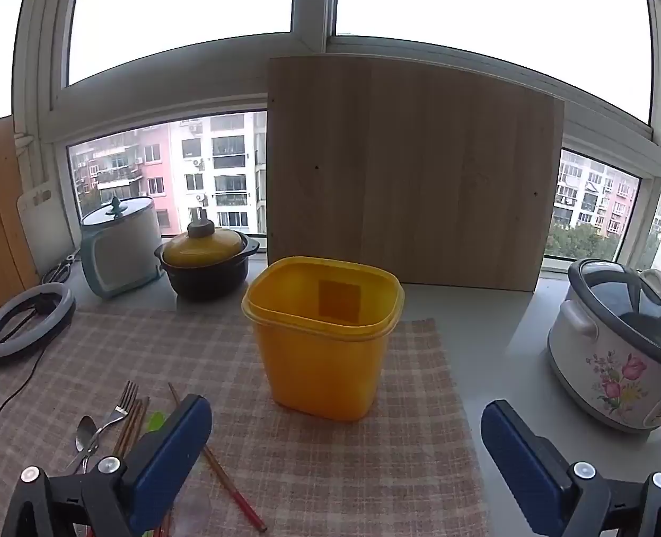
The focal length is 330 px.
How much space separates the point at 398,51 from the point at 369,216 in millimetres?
339

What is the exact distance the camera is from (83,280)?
606mm

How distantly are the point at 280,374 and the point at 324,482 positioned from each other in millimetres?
118

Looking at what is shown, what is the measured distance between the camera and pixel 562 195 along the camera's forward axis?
0.637 m

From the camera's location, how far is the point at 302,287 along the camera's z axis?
14.82 inches

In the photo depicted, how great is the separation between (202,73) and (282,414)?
23.55 inches

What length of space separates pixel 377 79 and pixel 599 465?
65.3cm

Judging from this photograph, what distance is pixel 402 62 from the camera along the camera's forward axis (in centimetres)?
46.7

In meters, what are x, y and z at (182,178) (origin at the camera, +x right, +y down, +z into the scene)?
(-0.344, -0.215, 0.686)

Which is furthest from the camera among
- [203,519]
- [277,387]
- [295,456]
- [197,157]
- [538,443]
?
[197,157]

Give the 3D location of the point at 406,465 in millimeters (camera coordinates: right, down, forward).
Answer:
(76, 198, 279)

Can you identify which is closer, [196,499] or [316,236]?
[196,499]

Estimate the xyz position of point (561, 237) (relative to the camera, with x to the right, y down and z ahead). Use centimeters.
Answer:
(58.9, -9.6, 68.4)

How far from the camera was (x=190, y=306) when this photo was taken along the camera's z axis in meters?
0.522

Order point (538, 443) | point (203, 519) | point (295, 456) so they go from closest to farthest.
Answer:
point (538, 443), point (203, 519), point (295, 456)

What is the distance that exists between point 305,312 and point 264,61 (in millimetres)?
455

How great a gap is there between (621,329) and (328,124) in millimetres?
520

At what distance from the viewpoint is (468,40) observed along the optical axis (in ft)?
1.667

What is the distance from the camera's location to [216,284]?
526 millimetres

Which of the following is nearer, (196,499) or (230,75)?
(196,499)

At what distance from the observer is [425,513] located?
228 millimetres

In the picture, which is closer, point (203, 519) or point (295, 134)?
point (203, 519)

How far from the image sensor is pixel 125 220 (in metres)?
0.516
